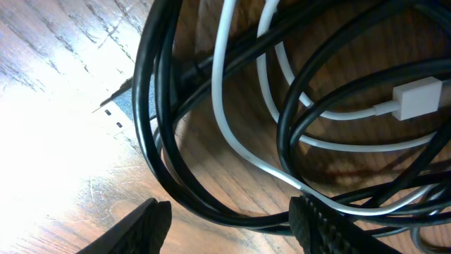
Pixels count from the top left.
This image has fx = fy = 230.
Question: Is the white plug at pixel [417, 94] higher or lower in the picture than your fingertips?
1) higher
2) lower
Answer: 1

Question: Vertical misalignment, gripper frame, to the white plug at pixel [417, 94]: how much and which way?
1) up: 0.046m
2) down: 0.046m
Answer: 1

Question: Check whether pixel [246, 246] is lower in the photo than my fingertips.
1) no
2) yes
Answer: 2

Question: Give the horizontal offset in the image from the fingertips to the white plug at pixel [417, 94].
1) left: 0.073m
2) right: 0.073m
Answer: 2

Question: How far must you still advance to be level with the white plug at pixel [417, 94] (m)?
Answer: 0.012m.

